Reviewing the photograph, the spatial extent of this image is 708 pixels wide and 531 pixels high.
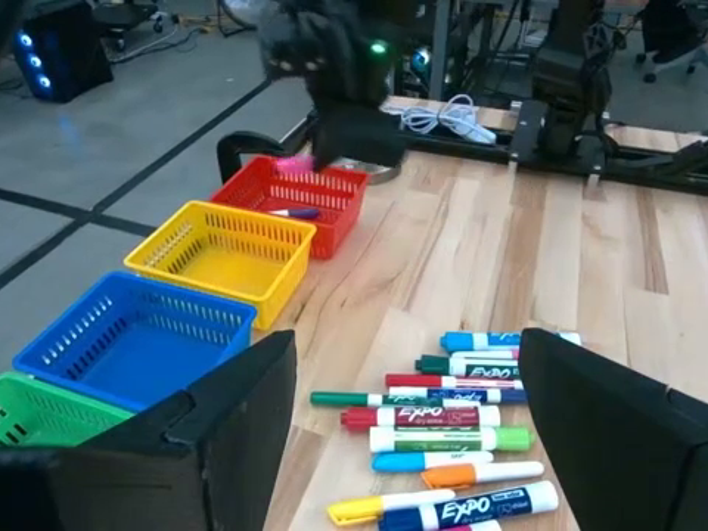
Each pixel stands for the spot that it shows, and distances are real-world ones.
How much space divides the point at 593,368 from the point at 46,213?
250.8 centimetres

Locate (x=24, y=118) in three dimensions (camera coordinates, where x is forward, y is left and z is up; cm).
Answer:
(291.7, 198.3, 88.3)

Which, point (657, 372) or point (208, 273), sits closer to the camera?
point (657, 372)

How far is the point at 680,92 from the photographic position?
9.731 feet

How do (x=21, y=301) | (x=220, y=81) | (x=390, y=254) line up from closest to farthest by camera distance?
(x=390, y=254) → (x=21, y=301) → (x=220, y=81)

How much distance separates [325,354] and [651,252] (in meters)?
0.381

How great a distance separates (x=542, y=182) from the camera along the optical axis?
63.8cm

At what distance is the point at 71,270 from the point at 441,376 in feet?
6.079

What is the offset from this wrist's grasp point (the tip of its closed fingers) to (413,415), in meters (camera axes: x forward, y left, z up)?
(0.252, -0.032, -0.094)

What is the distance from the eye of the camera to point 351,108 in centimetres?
36.6

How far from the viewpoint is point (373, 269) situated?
51.5cm

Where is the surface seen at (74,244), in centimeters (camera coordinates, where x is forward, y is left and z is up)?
(197.3, 114.0, 8.7)

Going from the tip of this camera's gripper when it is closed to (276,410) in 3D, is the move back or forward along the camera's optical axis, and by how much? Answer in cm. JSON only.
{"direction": "back", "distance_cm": 1.9}

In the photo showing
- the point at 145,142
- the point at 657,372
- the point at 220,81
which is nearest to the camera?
the point at 657,372

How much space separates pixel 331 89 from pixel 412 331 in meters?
0.224

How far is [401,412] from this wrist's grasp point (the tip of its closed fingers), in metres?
0.272

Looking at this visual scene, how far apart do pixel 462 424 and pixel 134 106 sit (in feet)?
10.507

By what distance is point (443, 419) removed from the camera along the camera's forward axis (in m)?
0.359

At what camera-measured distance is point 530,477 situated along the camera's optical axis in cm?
33.7

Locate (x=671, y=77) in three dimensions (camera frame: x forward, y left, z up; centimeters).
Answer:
(316.3, -216.0, 127.9)

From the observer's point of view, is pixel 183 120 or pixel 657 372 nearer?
pixel 657 372

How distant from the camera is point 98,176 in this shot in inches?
93.91

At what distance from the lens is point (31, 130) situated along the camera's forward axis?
109.85 inches

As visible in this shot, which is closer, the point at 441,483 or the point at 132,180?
the point at 441,483

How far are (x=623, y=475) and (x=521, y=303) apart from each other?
1.372ft

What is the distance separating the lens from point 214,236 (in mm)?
534

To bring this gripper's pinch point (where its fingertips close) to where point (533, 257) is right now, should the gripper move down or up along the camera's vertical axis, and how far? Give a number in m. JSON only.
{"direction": "up", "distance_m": 0.029}
